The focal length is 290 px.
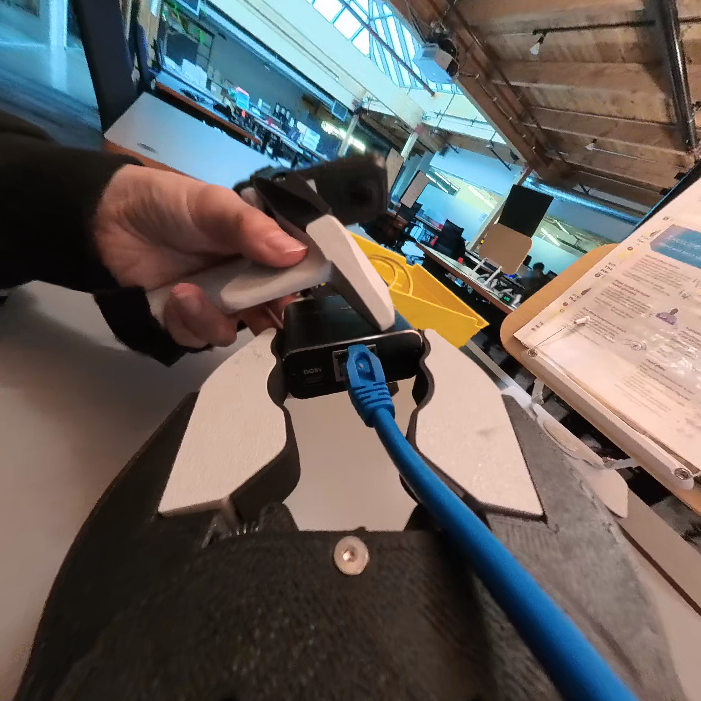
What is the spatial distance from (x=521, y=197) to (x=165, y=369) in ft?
7.07

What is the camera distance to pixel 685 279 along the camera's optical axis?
0.39 metres

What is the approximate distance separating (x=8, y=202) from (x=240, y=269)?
0.12 metres

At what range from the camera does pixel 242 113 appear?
15.891 ft

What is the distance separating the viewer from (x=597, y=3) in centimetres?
280.6

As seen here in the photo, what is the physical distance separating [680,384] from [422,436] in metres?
0.46

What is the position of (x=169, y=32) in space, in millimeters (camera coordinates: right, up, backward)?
(-2731, 4799, -4440)

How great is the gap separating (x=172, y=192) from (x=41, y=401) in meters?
0.14

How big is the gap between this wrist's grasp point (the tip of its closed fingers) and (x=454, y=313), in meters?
0.29

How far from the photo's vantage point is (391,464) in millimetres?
264

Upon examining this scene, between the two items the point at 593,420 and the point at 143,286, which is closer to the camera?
the point at 143,286

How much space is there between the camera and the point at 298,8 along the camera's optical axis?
466.8cm

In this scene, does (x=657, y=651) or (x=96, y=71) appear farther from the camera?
(x=96, y=71)

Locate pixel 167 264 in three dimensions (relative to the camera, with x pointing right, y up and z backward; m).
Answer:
(-0.102, 0.048, -0.164)

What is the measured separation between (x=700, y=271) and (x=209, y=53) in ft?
22.89

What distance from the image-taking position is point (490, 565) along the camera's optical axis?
0.05 metres

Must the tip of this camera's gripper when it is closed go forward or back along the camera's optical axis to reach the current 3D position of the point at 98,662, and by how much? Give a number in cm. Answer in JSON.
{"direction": "back", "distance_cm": 10.5}

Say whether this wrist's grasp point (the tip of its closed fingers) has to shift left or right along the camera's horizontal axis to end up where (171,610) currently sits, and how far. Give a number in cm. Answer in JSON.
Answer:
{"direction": "left", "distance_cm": 2.7}

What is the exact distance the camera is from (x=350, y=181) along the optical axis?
20.5 centimetres

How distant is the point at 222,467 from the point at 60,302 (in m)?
0.26

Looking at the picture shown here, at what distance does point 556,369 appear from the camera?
39.7 centimetres

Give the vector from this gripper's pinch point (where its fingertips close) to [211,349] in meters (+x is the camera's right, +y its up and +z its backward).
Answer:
(-0.127, -0.008, -0.124)

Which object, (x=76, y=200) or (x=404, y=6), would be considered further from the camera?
(x=404, y=6)

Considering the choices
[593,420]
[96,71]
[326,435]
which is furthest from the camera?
[96,71]

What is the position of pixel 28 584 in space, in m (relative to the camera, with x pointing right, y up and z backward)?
(-0.126, -0.092, -0.115)

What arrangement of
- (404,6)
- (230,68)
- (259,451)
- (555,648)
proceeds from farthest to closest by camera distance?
(230,68)
(404,6)
(259,451)
(555,648)

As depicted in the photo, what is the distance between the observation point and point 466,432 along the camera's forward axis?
0.08 meters
